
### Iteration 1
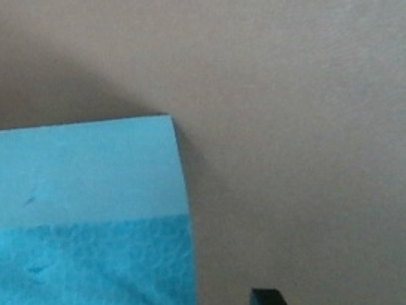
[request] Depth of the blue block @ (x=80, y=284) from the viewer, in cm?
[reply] The blue block @ (x=80, y=284) sits 13.7 centimeters from the camera.

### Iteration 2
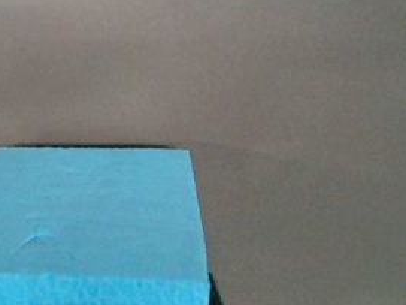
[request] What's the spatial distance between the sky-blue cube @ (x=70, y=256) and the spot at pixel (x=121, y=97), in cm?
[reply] The vector from the sky-blue cube @ (x=70, y=256) to the spot at pixel (x=121, y=97) has a length of 6.3 centimeters.
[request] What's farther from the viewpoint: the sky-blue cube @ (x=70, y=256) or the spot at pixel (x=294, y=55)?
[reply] Between the sky-blue cube @ (x=70, y=256) and the spot at pixel (x=294, y=55), the object deeper in the scene is the spot at pixel (x=294, y=55).

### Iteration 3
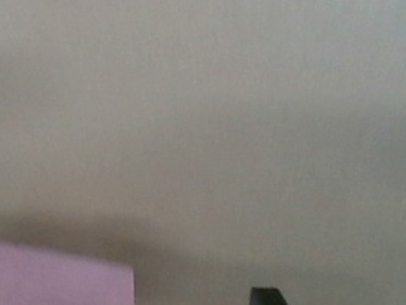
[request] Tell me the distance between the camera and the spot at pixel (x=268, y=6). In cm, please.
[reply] From where the picture was taken, the spot at pixel (x=268, y=6) is about 21.2 centimeters away.
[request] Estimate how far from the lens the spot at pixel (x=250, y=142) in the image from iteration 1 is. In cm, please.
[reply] The image puts the spot at pixel (x=250, y=142) in the image from iteration 1 at a depth of 19.3 centimeters.
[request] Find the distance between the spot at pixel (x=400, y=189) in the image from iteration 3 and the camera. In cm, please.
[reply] The camera sees the spot at pixel (x=400, y=189) in the image from iteration 3 at a depth of 23.8 centimeters.

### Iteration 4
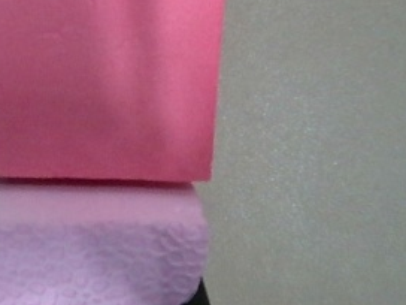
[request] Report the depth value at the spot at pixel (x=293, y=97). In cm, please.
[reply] Looking through the camera, the spot at pixel (x=293, y=97) is about 19.8 centimeters away.
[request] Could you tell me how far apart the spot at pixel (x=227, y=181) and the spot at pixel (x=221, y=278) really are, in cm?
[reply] A string stretched from the spot at pixel (x=227, y=181) to the spot at pixel (x=221, y=278) would measure 3.8 centimeters.
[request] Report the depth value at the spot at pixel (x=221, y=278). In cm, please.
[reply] Looking through the camera, the spot at pixel (x=221, y=278) is about 22.0 centimeters away.
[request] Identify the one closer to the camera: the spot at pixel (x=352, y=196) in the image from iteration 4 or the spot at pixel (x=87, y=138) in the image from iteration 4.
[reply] Between the spot at pixel (x=352, y=196) in the image from iteration 4 and the spot at pixel (x=87, y=138) in the image from iteration 4, the one more in the foreground is the spot at pixel (x=87, y=138) in the image from iteration 4.
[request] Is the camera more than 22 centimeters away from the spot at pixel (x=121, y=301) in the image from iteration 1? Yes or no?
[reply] No.
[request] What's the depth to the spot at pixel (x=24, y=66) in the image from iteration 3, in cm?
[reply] The spot at pixel (x=24, y=66) in the image from iteration 3 is at a depth of 20.6 centimeters.
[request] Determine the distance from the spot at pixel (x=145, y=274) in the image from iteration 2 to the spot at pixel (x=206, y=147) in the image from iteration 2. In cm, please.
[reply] The actual distance between the spot at pixel (x=145, y=274) in the image from iteration 2 and the spot at pixel (x=206, y=147) in the image from iteration 2 is close to 6.9 centimeters.
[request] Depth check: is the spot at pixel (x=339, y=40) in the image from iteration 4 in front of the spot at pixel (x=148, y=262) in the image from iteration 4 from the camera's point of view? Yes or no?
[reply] No.
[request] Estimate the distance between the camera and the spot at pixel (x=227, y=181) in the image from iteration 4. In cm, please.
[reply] Relative to the camera, the spot at pixel (x=227, y=181) in the image from iteration 4 sits at a depth of 20.6 centimeters.
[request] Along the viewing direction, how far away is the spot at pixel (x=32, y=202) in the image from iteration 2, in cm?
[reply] The range from the camera to the spot at pixel (x=32, y=202) in the image from iteration 2 is 13.7 centimeters.
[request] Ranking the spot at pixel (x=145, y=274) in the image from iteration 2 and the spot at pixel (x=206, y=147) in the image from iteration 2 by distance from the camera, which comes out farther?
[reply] Between the spot at pixel (x=145, y=274) in the image from iteration 2 and the spot at pixel (x=206, y=147) in the image from iteration 2, the object deeper in the scene is the spot at pixel (x=206, y=147) in the image from iteration 2.
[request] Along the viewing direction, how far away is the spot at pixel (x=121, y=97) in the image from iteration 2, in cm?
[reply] Relative to the camera, the spot at pixel (x=121, y=97) in the image from iteration 2 sits at a depth of 17.0 centimeters.
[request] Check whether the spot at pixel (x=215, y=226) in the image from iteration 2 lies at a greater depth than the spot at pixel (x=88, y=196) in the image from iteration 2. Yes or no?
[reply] Yes.
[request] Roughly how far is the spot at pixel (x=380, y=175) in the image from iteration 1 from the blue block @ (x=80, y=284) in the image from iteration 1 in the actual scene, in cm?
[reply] In the real scene, the spot at pixel (x=380, y=175) in the image from iteration 1 and the blue block @ (x=80, y=284) in the image from iteration 1 are separated by 11.2 centimeters, point to point.
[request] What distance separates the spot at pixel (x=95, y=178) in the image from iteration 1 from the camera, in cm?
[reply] The camera sees the spot at pixel (x=95, y=178) in the image from iteration 1 at a depth of 15.0 centimeters.
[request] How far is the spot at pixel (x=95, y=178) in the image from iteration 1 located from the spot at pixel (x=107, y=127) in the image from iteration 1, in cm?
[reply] Going straight from the spot at pixel (x=95, y=178) in the image from iteration 1 to the spot at pixel (x=107, y=127) in the image from iteration 1 covers 3.2 centimeters.
